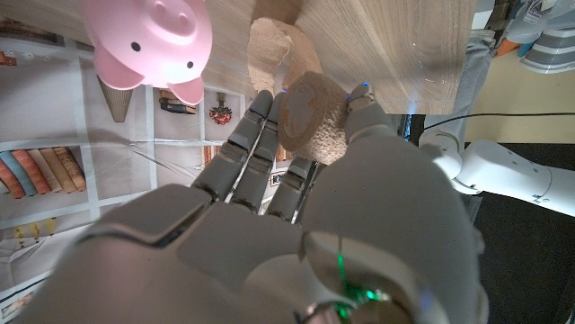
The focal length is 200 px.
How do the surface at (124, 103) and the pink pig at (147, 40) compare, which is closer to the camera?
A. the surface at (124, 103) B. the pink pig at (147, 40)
B.
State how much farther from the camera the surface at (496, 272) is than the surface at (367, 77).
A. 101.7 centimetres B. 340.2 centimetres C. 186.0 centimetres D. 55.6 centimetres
A.
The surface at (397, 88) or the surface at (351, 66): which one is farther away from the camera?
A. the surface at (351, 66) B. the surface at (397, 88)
B.
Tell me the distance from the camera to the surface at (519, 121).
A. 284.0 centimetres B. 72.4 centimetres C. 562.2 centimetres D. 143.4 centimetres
D.
